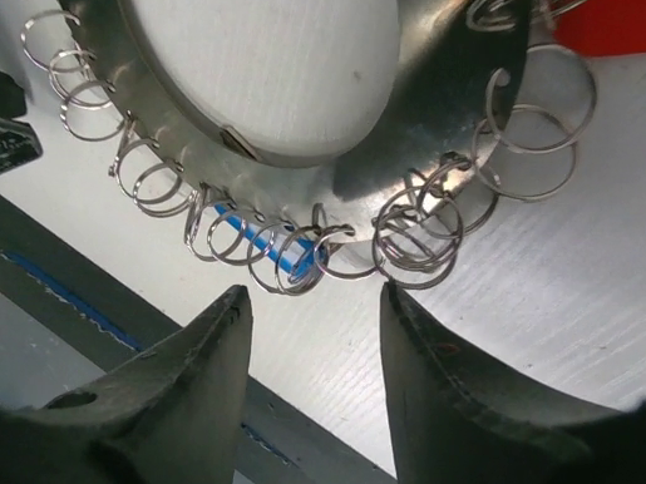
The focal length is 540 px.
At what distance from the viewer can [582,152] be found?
0.120m

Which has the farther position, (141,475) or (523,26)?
(523,26)

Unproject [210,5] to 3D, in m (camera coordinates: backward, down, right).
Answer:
(-0.143, -0.064, -0.030)

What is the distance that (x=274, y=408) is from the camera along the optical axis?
0.910 feet

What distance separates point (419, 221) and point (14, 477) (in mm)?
122

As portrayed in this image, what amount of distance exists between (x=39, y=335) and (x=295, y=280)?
0.948 ft

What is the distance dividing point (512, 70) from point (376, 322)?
10.5 centimetres

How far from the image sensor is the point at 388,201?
0.491ft

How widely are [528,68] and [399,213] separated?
0.051 meters

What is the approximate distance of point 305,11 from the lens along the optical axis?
13.1 centimetres

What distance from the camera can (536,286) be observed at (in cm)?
14.9

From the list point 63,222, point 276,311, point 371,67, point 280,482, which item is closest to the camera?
point 371,67

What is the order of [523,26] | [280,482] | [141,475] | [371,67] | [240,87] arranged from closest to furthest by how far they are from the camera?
[141,475]
[523,26]
[371,67]
[240,87]
[280,482]

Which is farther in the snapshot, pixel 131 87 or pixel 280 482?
pixel 280 482

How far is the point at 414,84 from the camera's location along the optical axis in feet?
0.410

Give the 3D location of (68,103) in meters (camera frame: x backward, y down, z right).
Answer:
(-0.195, -0.051, -0.093)

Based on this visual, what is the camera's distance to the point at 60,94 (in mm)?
197

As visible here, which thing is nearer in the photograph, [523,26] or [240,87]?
[523,26]

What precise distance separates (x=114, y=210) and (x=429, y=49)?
0.163m

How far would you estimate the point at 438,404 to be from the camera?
74 mm

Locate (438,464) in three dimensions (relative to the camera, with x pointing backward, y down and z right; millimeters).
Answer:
(-74, 30, 15)

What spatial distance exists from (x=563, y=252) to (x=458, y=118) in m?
0.045

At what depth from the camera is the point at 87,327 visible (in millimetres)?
337
